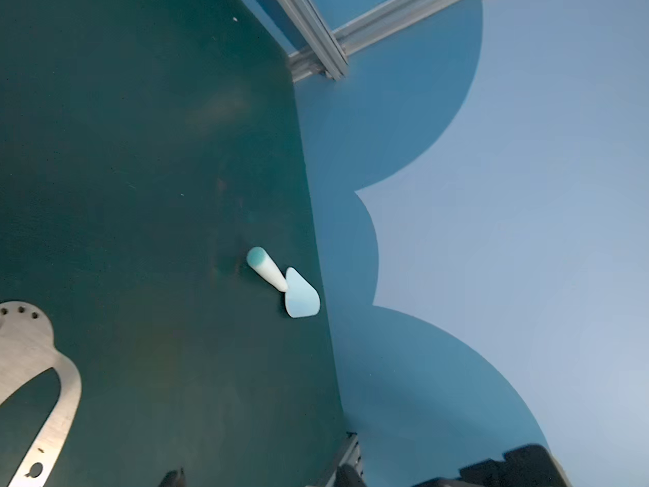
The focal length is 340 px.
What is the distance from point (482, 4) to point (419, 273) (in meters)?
0.41

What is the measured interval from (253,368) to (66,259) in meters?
0.25

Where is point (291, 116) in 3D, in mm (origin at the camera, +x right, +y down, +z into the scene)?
(-69, -214, 663)

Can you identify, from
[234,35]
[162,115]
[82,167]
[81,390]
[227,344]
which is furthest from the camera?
[234,35]

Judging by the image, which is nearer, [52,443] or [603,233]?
[52,443]

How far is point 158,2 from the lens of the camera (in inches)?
14.25

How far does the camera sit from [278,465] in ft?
1.35

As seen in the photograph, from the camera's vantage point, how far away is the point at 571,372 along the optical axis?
59.9 cm

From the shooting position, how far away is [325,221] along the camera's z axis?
726 mm

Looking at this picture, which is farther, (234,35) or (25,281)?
(234,35)

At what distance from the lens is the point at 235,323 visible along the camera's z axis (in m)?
0.38

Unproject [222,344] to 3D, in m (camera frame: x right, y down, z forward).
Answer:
(-0.112, 0.104, 0.353)

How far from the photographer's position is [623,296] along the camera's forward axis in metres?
0.58

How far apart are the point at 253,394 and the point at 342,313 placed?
344 mm

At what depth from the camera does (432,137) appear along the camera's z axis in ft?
2.20

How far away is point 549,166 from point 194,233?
1.804 feet

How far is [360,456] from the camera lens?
694mm

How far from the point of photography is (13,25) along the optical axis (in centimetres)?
21.3

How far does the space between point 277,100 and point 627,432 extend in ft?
2.36

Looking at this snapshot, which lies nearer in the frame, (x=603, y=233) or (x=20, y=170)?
(x=20, y=170)

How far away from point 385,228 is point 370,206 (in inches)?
1.90

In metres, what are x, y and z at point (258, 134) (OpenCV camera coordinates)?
(-0.103, -0.148, 0.523)

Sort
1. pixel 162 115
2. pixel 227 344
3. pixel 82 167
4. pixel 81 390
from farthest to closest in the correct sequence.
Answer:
1. pixel 227 344
2. pixel 162 115
3. pixel 82 167
4. pixel 81 390
